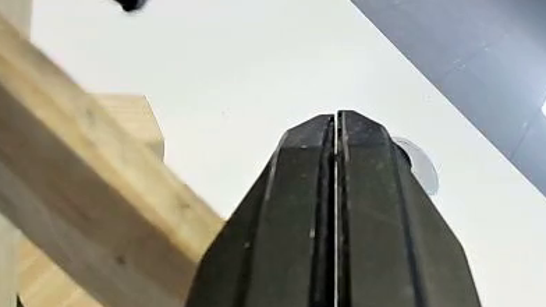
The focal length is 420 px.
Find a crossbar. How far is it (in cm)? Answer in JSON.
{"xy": [31, 126], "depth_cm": 7.7}
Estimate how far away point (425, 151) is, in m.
0.393
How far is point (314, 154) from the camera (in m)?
0.079
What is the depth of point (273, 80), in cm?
35.3
